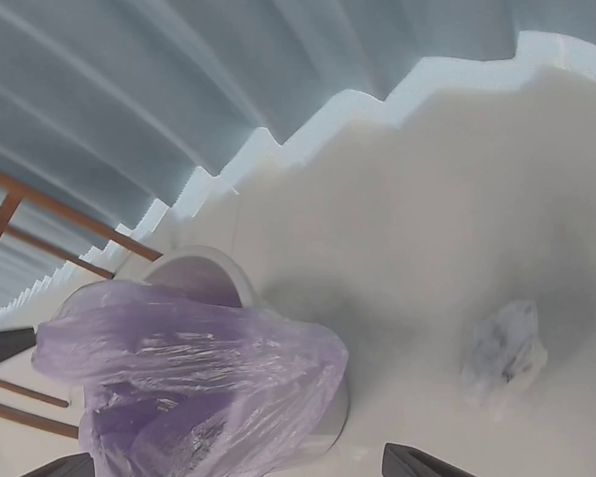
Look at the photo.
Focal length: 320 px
which is deeper point (238, 250) or point (34, 405)
Answer: point (34, 405)
Point (397, 181) to point (399, 214), how far? [cm] Digits only.
Answer: 5.9
What's the straight distance from point (316, 141) over to point (530, 272)? [cm] Digits only.
Answer: 44.2
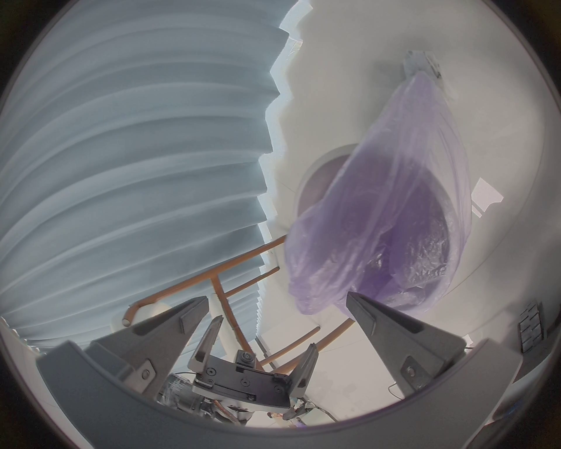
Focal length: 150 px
which is deeper point (172, 178) or point (163, 127)
Answer: point (172, 178)
Point (255, 272) to point (149, 151), how far? [cm] Digits only.
Answer: 92.8
What's the straight distance from point (329, 117) over to point (172, 178)? [cm] Digits only.
Answer: 56.1
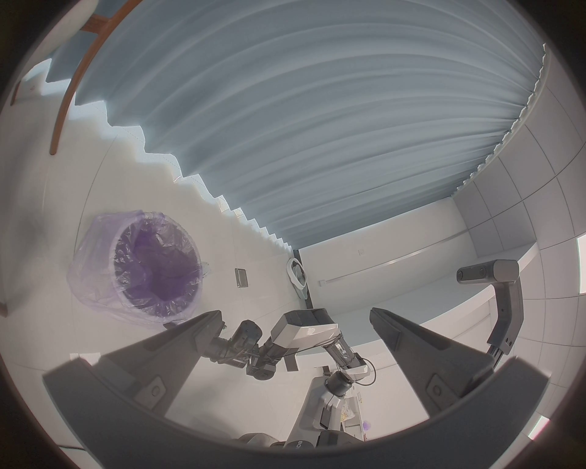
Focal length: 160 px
which is deeper point (393, 244) or point (169, 158)
Answer: point (393, 244)
Point (416, 230) to point (309, 250), how far? [cm] Digits only.
Answer: 162.9
What's the straight distance from point (388, 249) over to point (393, 244)? [cm] Digits only.
Answer: 10.3
